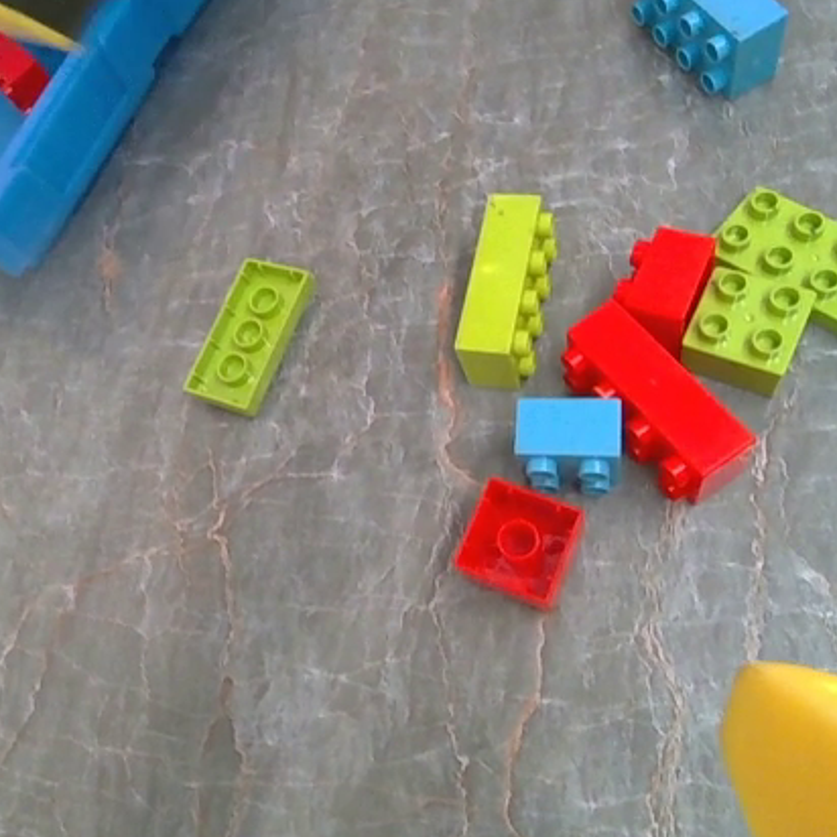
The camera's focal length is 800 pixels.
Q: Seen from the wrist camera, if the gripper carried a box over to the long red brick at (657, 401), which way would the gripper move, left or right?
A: right
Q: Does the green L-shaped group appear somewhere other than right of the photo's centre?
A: no
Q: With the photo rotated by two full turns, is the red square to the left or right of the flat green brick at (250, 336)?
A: right
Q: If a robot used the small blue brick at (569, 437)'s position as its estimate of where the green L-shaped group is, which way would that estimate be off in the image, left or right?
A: left
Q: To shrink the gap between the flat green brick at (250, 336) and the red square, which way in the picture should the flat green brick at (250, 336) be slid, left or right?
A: right
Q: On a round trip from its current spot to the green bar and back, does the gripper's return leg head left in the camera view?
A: yes
